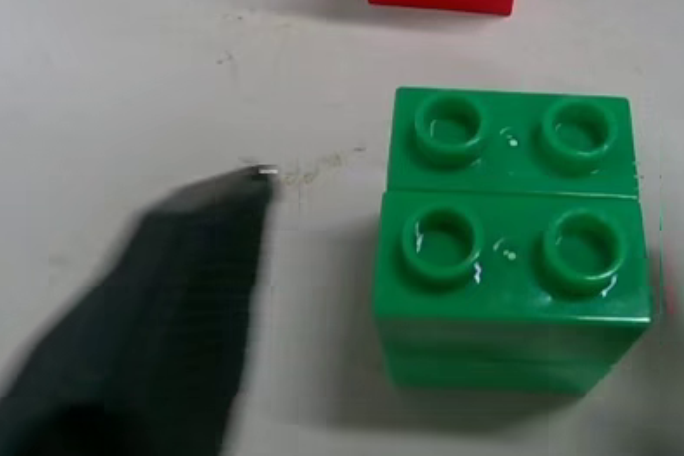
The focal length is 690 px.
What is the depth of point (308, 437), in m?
0.09
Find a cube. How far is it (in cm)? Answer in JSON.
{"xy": [511, 236], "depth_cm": 8.2}
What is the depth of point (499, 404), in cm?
9.5
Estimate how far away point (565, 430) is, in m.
0.09
